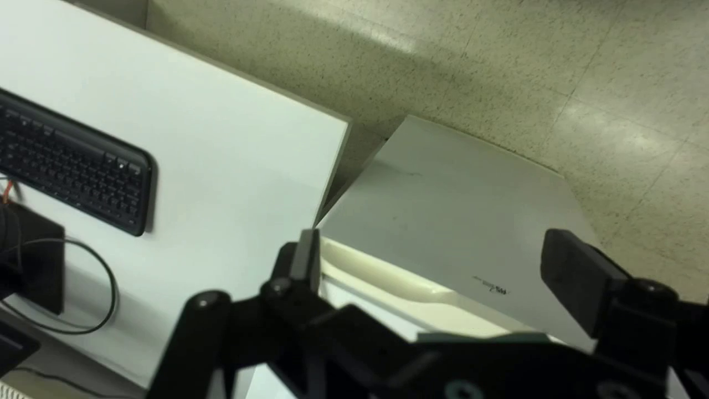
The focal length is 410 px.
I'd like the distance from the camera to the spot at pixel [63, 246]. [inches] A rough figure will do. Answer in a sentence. The spot at pixel [63, 246] has a depth from the camera of 32 inches.
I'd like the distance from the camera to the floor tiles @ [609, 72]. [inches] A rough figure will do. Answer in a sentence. The floor tiles @ [609, 72] has a depth from the camera of 39 inches.
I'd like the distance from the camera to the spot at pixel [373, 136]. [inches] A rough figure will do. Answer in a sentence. The spot at pixel [373, 136] has a depth from the camera of 48 inches.
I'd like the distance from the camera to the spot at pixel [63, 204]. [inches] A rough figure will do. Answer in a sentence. The spot at pixel [63, 204] has a depth from the camera of 30 inches.
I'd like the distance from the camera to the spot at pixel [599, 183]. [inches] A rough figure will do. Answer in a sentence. The spot at pixel [599, 183] has a depth from the camera of 42 inches.
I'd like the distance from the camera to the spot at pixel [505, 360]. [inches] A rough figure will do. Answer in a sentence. The spot at pixel [505, 360] has a depth from the camera of 4 inches.
